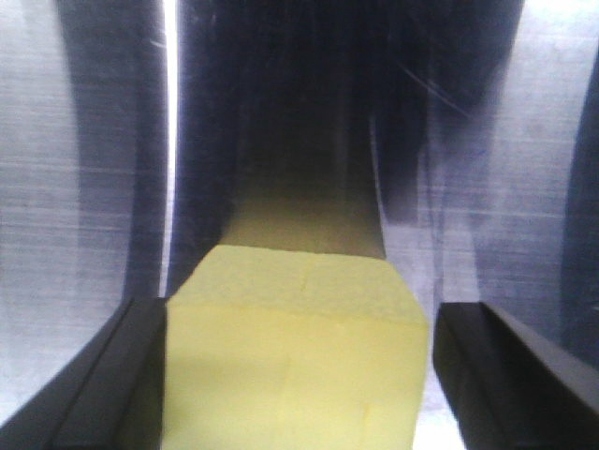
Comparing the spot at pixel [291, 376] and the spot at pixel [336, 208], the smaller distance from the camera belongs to the spot at pixel [291, 376].
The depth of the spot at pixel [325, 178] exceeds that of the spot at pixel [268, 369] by 4.9 centimeters.
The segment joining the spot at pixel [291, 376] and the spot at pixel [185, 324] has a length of 2.5 centimeters.
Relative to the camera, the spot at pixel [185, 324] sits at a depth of 9.8 centimeters.
